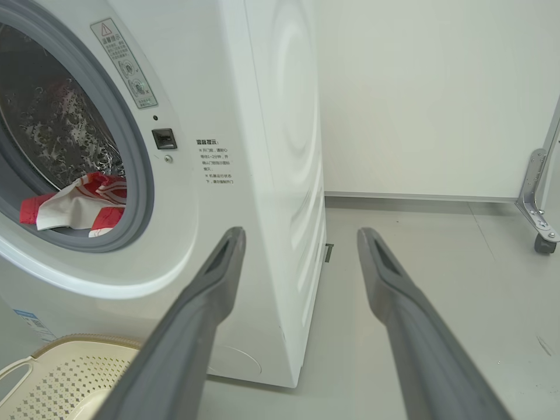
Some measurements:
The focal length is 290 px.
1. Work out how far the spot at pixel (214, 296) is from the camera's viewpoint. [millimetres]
79mm
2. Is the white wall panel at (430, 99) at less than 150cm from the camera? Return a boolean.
True
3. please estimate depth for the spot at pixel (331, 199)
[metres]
1.088m
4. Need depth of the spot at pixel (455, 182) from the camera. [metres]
0.837m
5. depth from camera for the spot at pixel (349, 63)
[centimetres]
76.0cm
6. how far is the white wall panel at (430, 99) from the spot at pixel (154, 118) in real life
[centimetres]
71.6cm
